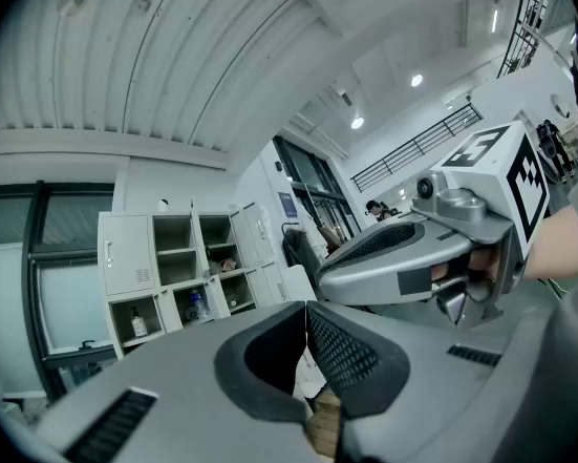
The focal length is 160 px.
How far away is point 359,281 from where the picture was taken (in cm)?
10.0

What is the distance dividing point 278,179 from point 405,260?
2.879 metres

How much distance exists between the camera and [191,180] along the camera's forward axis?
163.5 cm

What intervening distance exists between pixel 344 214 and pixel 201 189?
15.021 feet

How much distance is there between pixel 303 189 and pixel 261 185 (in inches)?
62.79

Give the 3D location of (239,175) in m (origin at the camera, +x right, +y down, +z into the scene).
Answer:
(-0.707, -0.781, 2.151)

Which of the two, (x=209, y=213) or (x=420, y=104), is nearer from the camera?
(x=209, y=213)

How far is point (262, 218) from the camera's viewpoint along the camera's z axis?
1159 millimetres

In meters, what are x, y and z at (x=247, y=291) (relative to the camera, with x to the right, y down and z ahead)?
(-0.333, 0.469, 1.207)

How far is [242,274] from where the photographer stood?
1.209 metres

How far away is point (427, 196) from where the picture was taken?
0.112m

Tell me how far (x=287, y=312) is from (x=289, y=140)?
17.397 ft

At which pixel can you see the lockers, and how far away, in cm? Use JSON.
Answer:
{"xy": [170, 272], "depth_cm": 113.0}

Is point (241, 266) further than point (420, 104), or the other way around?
point (420, 104)

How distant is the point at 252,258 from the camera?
115.8 centimetres

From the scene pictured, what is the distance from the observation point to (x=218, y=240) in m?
1.482

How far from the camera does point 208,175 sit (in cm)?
180.8
